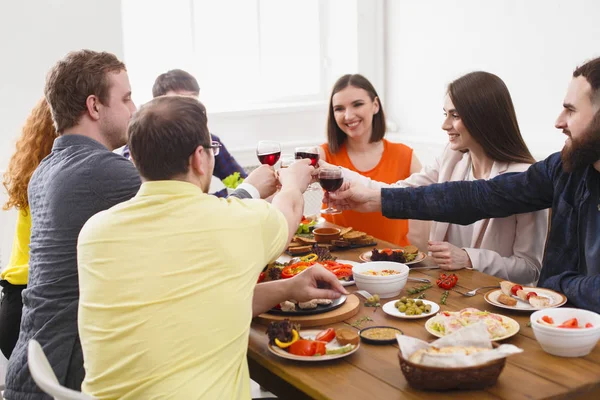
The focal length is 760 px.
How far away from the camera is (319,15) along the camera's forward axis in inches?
237

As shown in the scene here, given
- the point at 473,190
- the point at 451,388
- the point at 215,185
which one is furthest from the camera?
the point at 215,185

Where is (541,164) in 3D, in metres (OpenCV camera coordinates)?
(0.88, -0.13, 2.78)

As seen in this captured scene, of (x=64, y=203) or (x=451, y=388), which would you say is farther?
(x=64, y=203)

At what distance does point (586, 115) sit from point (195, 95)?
2276 millimetres

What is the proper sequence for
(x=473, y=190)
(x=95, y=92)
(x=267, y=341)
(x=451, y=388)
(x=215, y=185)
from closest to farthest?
(x=451, y=388) < (x=267, y=341) < (x=95, y=92) < (x=473, y=190) < (x=215, y=185)

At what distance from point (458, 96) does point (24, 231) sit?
1.79m

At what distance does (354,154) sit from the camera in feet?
13.1

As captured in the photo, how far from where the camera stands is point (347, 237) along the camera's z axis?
310 cm

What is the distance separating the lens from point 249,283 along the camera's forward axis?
184cm

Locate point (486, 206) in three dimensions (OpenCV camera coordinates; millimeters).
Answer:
(714, 25, 2908)

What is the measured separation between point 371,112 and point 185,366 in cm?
244

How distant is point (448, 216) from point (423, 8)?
2948 millimetres

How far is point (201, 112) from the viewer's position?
188 cm

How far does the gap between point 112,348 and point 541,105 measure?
3559mm

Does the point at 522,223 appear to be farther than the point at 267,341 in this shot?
Yes

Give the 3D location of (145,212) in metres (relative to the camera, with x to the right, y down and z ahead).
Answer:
(-0.36, 0.03, 1.78)

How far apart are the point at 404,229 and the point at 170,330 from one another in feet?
7.70

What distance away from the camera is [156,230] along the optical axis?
175cm

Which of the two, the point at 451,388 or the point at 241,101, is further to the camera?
the point at 241,101

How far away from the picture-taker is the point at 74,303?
2.26m

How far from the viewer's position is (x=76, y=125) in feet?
8.13

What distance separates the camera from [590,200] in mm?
2514
